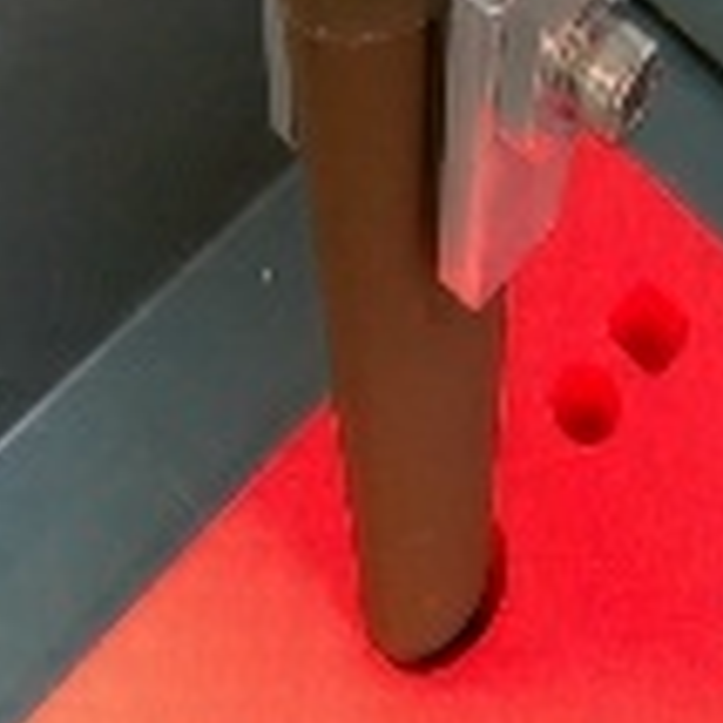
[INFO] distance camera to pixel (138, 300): 34.8 cm
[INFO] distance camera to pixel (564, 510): 25.8 cm
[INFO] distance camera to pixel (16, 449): 33.0 cm
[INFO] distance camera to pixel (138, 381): 33.8 cm
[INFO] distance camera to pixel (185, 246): 35.4 cm
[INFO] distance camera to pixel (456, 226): 13.1 cm
